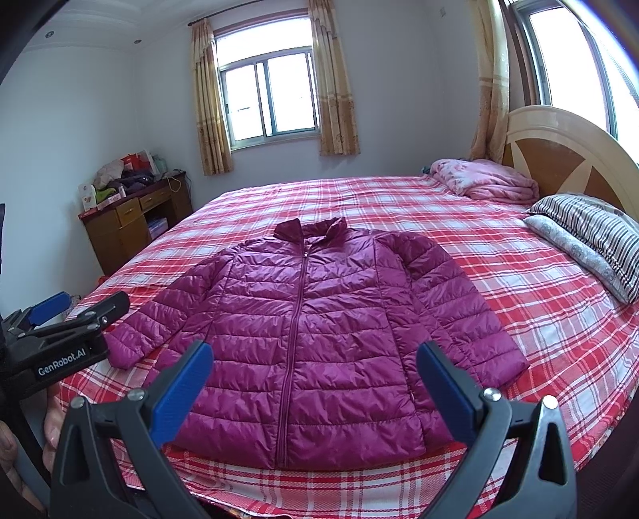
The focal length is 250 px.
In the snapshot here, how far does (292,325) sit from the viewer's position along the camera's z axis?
1.248 ft

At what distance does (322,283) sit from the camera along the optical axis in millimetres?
472

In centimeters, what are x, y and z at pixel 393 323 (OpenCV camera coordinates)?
(12.6, 7.8, 35.4)

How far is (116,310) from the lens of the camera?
13.2 centimetres

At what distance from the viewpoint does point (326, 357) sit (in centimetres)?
32.4

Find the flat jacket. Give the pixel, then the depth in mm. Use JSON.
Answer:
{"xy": [303, 344], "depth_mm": 344}

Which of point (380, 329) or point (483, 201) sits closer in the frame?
point (380, 329)

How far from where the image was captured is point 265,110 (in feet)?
6.920

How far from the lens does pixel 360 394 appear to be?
0.267 metres

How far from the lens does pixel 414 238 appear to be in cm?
50.5

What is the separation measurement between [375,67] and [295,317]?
253.0cm

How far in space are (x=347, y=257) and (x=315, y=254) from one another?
90 millimetres

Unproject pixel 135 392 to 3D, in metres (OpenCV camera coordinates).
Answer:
(-0.066, 0.045, 0.067)

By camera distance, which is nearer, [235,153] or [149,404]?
[149,404]

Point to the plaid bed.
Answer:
[539,318]

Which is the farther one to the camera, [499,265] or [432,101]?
[432,101]

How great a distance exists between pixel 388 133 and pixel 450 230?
186.8 centimetres

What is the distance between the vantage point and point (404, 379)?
0.276 meters

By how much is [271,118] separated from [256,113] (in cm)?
19.3
